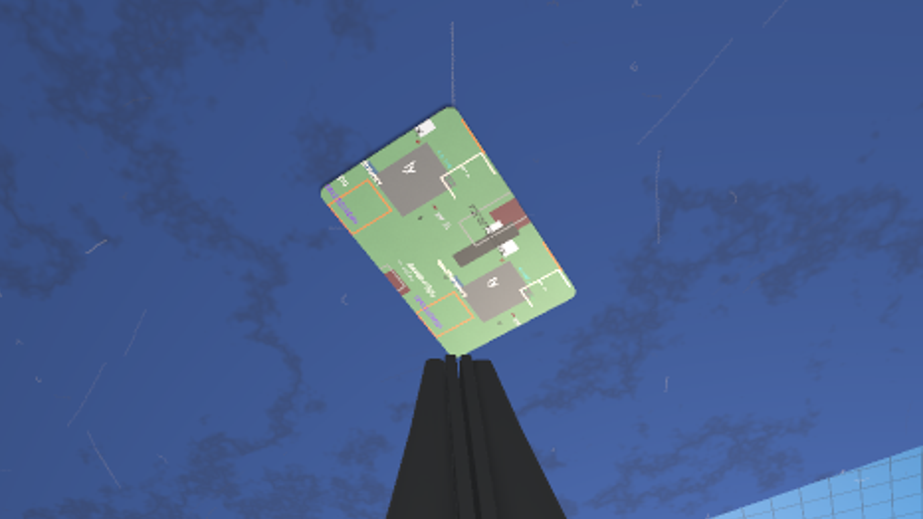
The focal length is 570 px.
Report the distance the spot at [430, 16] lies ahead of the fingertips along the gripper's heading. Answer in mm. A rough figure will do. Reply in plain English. To be level with the spot at [430, 16], the gripper must still advance 86 millimetres.
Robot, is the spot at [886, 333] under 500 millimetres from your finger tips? yes
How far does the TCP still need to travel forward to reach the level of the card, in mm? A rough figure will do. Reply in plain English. To be level with the card, the gripper must still advance 90 millimetres.
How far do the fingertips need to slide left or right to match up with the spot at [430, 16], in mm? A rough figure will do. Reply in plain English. Measured sideways from the fingers, the position of the spot at [430, 16] is 3 millimetres to the left.
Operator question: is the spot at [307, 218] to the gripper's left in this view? yes
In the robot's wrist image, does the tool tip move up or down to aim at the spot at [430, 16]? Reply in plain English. In the wrist camera image, pointing straight at the spot at [430, 16] requires the gripper to move up.
